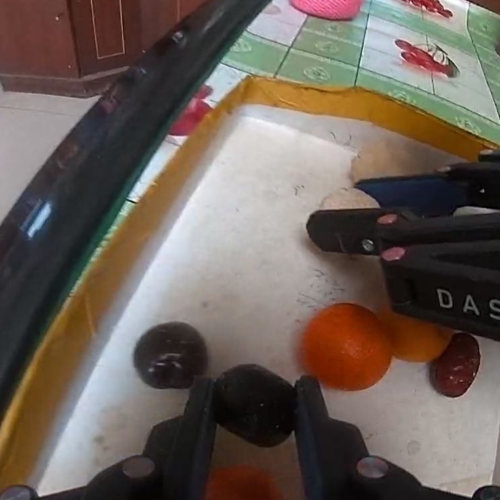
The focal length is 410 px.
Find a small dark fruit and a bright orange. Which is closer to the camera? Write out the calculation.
Small dark fruit: pixel (256, 404), depth ≈ 11.0 cm
Bright orange: pixel (347, 346), depth ≈ 14.4 cm
Depths: 11.0 < 14.4
Closer: small dark fruit
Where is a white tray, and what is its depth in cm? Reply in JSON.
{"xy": [252, 224], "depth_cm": 20.0}
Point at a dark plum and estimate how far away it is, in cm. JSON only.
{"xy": [170, 356], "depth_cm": 14.3}
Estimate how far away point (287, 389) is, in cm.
11.5
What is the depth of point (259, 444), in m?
0.119
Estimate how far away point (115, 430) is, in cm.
14.4
